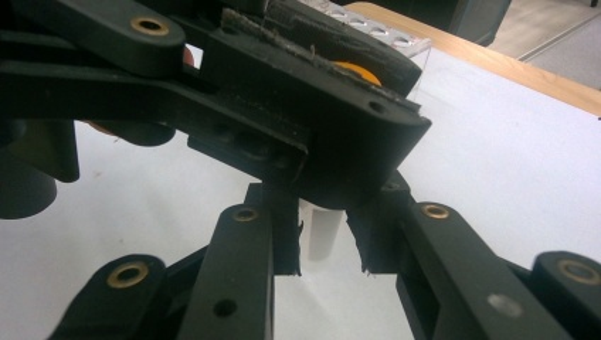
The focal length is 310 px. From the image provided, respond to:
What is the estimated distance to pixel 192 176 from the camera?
0.774 feet

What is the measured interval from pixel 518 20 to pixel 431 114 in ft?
8.471

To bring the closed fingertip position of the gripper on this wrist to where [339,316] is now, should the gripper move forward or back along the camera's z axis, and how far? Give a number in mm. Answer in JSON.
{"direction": "forward", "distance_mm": 56}

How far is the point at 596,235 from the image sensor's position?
0.204 meters

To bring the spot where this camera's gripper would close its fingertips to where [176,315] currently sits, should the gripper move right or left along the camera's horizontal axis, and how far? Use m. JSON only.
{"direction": "left", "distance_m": 0.033}

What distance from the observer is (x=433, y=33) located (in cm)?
46.1

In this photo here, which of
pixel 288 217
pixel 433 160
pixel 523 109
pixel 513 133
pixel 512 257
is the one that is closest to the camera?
pixel 288 217

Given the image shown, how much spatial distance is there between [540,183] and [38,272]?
34.8 cm

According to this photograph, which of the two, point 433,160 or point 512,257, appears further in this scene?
point 433,160

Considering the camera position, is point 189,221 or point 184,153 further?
point 184,153

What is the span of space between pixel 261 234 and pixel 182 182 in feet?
0.604

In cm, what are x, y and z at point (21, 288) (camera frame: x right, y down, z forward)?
(-16.0, 6.8, 17.7)

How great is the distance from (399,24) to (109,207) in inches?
18.44

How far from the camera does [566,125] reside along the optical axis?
11.09 inches

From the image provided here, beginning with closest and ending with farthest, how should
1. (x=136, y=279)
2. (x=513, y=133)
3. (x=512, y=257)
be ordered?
1. (x=136, y=279)
2. (x=512, y=257)
3. (x=513, y=133)

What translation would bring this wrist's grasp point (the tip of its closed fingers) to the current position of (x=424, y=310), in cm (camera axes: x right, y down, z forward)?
(2.0, 2.6, -4.2)

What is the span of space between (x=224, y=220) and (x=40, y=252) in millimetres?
193

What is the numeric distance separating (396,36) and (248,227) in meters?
0.230

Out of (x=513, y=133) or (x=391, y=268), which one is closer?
(x=391, y=268)

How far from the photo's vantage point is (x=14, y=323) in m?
0.164

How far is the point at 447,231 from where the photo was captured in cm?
6.7

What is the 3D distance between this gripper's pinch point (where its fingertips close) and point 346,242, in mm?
98

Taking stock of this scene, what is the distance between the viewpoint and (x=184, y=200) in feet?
0.724

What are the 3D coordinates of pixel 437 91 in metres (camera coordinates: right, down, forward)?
(0.143, -0.082, 0.320)

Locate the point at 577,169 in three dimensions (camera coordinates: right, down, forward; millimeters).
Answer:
(222, 0, 245)

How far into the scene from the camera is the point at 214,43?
65 millimetres

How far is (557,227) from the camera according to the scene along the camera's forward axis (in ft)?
0.683
